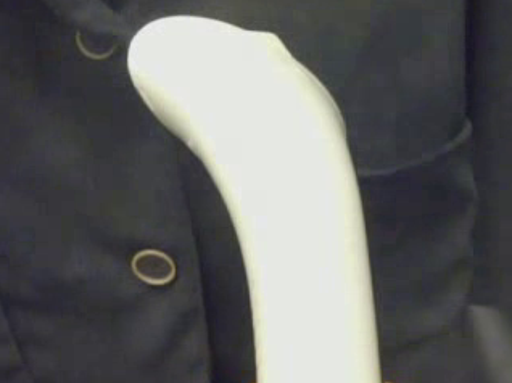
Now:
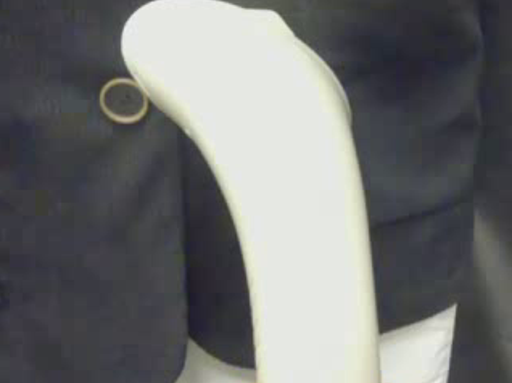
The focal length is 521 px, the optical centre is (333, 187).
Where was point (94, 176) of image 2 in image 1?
[128, 321]
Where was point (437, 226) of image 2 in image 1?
[433, 346]
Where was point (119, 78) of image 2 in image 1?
[150, 245]
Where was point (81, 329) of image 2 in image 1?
out of view
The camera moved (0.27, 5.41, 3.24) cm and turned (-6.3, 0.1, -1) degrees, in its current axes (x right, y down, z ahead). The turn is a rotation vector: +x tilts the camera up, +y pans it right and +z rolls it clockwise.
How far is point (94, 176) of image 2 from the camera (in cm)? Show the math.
Match in image 1: (128, 321)
Lens distortion: too large to triangulate
Depth ≈ 20.7 cm
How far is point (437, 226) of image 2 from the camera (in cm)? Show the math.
Match in image 1: (433, 346)
Lens distortion: too large to triangulate
Depth ≈ 27.3 cm
